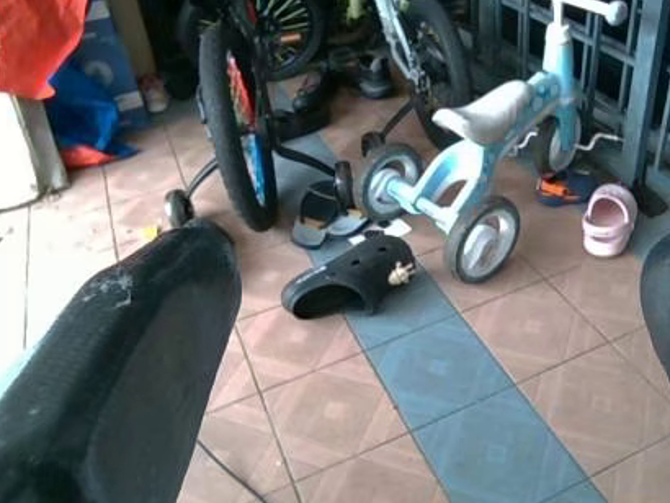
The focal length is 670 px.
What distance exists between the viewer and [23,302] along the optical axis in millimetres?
1400

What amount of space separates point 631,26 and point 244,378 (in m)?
0.97

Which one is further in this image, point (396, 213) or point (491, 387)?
point (396, 213)

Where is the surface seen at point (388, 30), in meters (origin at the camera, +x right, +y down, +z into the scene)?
(0.136, -0.560, 1.658)

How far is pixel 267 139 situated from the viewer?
4.527 ft

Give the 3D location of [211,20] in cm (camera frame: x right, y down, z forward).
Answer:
(-24.9, -47.4, 137.7)

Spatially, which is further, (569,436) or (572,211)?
(572,211)

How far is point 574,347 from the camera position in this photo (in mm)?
1063

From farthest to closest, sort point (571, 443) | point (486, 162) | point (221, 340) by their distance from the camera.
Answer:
point (486, 162), point (571, 443), point (221, 340)

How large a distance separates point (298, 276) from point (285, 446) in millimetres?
301

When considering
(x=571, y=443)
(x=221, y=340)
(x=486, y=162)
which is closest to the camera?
(x=221, y=340)

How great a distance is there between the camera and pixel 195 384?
3.40 inches

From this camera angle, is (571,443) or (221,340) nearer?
(221,340)

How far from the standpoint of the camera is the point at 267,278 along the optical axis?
1332 millimetres

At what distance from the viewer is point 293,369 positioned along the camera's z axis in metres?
1.15

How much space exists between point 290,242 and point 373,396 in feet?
1.45

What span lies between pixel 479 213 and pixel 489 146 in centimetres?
14.6

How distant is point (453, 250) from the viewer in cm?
114.9

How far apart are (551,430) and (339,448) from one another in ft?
1.04

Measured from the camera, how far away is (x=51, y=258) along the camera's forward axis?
1.50 m

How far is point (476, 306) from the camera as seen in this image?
3.836 ft

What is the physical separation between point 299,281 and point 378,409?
27.1 cm

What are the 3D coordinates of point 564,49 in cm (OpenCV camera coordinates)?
(44.2, -38.9, 122.8)
